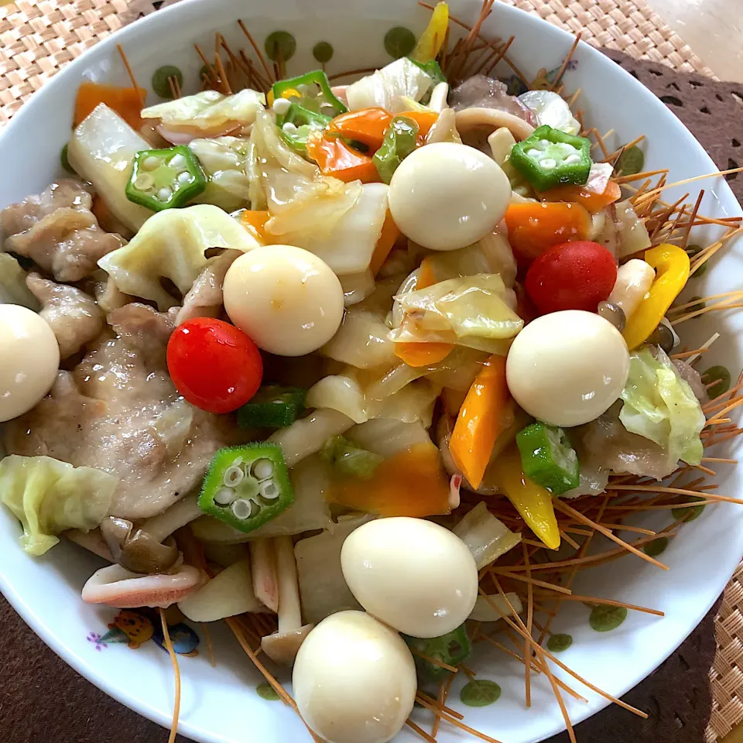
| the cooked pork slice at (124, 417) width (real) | 40 mm |
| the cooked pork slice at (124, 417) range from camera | 250 mm |
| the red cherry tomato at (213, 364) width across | 23 mm |
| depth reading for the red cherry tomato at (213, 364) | 238 mm |
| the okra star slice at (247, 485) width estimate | 20 mm |
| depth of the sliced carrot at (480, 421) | 243 mm |
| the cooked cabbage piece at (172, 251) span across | 20 mm |
